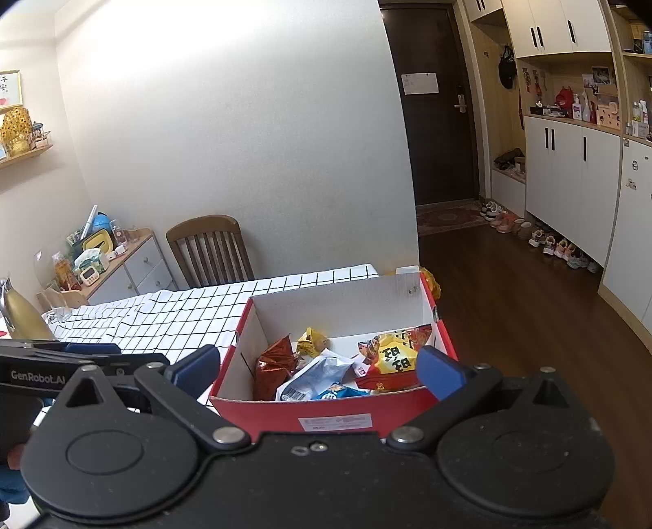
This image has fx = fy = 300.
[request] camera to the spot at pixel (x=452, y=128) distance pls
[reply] 96.7 in
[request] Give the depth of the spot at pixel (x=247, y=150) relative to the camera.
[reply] 46.9 in
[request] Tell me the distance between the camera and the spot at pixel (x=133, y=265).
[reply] 46.6 in
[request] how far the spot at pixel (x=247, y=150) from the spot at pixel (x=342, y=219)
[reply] 20.5 in
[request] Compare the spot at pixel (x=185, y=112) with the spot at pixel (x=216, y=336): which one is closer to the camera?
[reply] the spot at pixel (x=216, y=336)
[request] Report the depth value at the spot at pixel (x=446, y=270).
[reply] 75.3 in
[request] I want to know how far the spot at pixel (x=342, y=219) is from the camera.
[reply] 52.9 in
